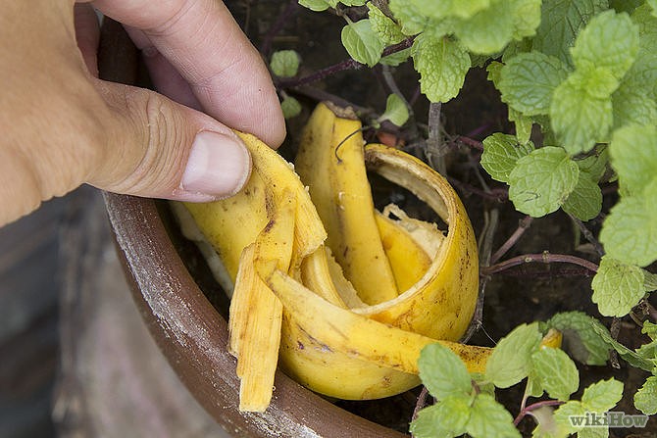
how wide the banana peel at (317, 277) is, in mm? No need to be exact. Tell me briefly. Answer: Edge to edge, the banana peel at (317, 277) spans 99 mm.
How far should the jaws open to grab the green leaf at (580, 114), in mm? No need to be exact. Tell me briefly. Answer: For the green leaf at (580, 114), the width is 24 mm.
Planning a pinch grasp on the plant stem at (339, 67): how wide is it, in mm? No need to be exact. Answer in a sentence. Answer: To grasp the plant stem at (339, 67), the gripper must open about 3 mm.
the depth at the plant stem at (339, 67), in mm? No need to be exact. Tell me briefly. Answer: The plant stem at (339, 67) sits 480 mm from the camera.
